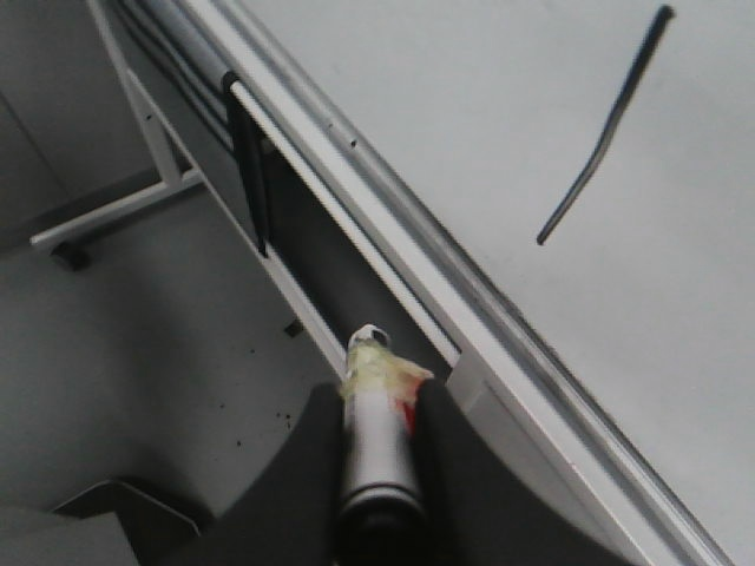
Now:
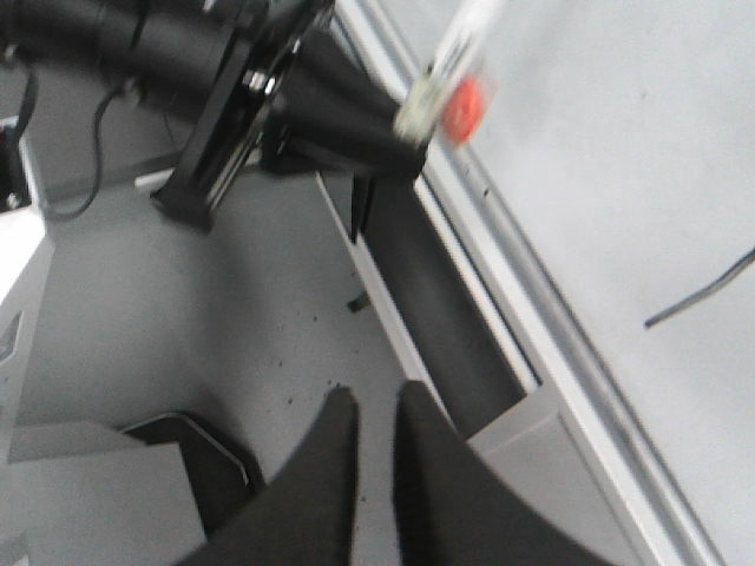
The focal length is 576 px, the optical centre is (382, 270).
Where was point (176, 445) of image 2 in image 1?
[113, 515]
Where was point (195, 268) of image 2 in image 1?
[113, 321]
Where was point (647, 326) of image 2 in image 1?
[540, 242]
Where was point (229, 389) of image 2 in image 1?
[170, 444]
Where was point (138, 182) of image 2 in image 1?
[36, 239]
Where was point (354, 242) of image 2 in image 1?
[266, 256]
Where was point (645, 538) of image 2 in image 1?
[599, 500]
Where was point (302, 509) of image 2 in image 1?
on the gripper
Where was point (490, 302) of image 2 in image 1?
[394, 275]
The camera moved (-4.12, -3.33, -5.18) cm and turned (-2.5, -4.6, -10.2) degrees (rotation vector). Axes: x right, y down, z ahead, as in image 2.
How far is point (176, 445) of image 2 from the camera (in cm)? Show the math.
In image 1: (113, 515)
Lens distortion: small
Corrected for the turn = (113, 515) rotated by (2.5, 4.6, 10.2) degrees = (136, 433)
Parallax in x = 136 - 176 = -40 px
Pixels from centre = 136 - 382 = -246 px
Depth = (focal length · move right - pixels from centre · move ahead) / parallax = (576 · (-4.12) - (-246) · (-5.18)) / (-40) = (-2373.12 - 1274.28) / (-40) = -3647.4 / (-40) = 91.2 cm
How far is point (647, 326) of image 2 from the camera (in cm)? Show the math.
In image 1: (540, 242)
Lens distortion: small
Corrected for the turn = (540, 242) rotated by (2.5, 4.6, 10.2) degrees = (596, 249)
Parallax in y = 249 - 326 = -77 px
Pixels from centre = 249 - 270 = -21 px
Depth = (focal length · move down - pixels from centre · move ahead) / parallax = (576 · (-3.33) - (-21) · (-5.18)) / (-77) = (-1918.08 - 108.78) / (-77) = -2026.86 / (-77) = 26.3 cm
